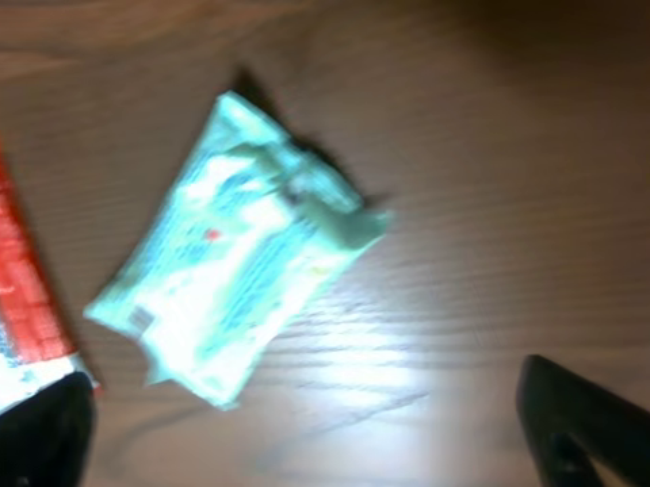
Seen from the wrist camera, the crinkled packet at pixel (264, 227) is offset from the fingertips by 1.4 cm left.
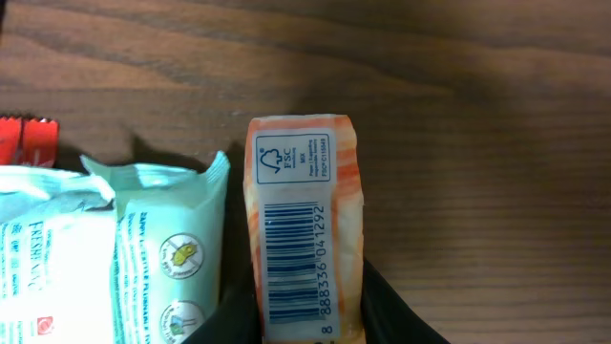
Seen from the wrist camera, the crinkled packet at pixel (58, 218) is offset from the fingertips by 7.3 cm left.
